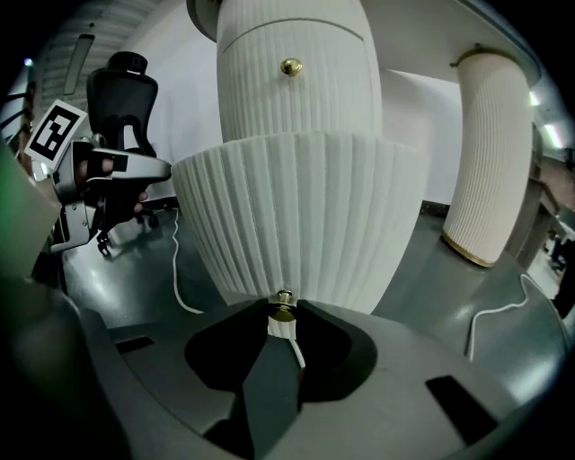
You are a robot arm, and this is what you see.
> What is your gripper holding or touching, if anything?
A small gold knob
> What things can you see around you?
White fluted furniture, gold knobs, office chair, cables, another gripper with a marker
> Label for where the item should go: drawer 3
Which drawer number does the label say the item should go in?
The label says it should go in drawer 3.
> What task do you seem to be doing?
I seem to be pulling open a fluted white drawer by its knob.
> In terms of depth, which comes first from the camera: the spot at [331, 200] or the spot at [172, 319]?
spot at [331, 200]
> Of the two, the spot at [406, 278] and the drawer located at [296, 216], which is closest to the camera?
drawer located at [296, 216]
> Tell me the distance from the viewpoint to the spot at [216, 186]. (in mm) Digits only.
95
